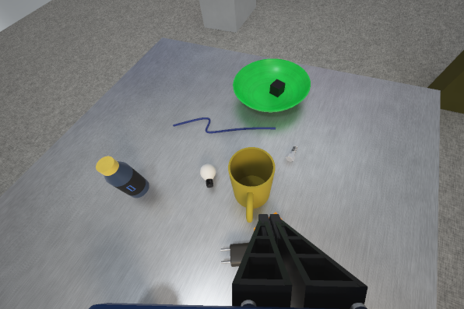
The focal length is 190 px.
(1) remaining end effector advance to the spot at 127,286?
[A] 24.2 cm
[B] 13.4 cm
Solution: [B]
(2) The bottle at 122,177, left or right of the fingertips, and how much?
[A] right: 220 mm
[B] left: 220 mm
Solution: [B]
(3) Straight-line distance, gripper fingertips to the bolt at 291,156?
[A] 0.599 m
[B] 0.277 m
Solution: [B]
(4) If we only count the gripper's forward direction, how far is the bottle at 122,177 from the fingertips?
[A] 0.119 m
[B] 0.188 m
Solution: [B]
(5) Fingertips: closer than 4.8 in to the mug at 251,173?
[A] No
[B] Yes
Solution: [A]
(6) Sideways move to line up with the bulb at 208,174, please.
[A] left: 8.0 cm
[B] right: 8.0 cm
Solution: [A]
